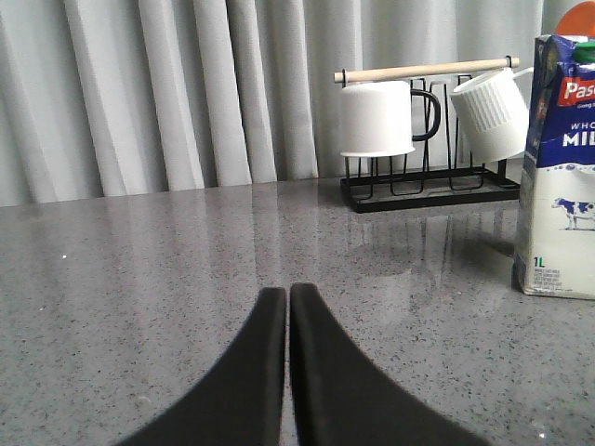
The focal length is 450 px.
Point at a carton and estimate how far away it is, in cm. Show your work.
Location: (560, 167)
Opposite edges: (553, 34), (553, 295)
Apparent size = 295 - 34 = 261 px
True size ≈ 20.4 cm
Distance = focal length * true size / apparent size = 450 * 20.4 / 261 = 35.2 cm
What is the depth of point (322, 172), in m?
0.81
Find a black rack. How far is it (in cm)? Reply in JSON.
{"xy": [429, 181], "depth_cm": 69.2}
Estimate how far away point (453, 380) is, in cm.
29.3
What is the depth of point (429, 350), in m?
0.32
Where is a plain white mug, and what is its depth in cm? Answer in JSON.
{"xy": [376, 117], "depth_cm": 54.9}
